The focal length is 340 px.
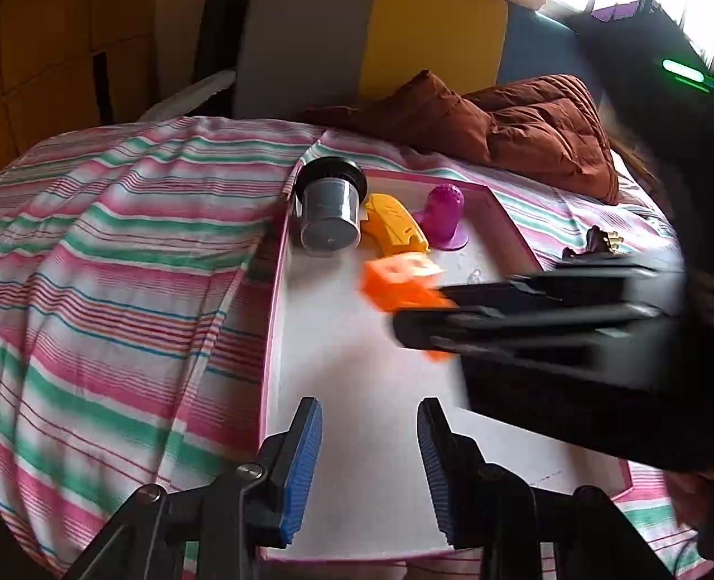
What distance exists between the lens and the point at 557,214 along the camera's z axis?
39.3 cm

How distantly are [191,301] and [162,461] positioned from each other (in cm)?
11.5

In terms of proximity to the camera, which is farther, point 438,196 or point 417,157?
point 417,157

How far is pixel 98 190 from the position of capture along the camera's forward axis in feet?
1.022

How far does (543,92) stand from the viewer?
21.95 inches

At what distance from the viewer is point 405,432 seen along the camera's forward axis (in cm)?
16.7

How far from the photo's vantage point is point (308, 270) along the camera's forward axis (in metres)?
0.243

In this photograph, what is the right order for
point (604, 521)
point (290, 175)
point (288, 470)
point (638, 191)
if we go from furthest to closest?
point (638, 191), point (290, 175), point (288, 470), point (604, 521)

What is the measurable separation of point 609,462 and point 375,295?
6.57 inches

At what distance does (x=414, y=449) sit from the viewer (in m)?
0.161

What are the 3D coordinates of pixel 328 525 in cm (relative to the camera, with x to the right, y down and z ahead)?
(-1.4, 10.6, 12.9)

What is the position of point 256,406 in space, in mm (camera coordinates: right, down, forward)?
(-54, 62, 171)

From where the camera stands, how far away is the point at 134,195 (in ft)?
1.019

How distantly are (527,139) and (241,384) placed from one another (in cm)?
48.2

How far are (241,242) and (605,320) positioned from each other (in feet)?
0.809

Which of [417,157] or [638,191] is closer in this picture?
[417,157]

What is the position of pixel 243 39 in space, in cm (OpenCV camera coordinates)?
(-34.4, -75.8, 78.9)

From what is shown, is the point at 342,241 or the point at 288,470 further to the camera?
the point at 342,241

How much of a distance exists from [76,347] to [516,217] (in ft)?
1.433

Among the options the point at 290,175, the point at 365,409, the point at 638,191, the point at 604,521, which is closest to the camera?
the point at 604,521

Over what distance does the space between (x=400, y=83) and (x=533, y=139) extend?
57.0 cm

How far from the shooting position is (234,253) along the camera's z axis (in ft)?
0.817

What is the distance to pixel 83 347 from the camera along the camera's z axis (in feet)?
0.586
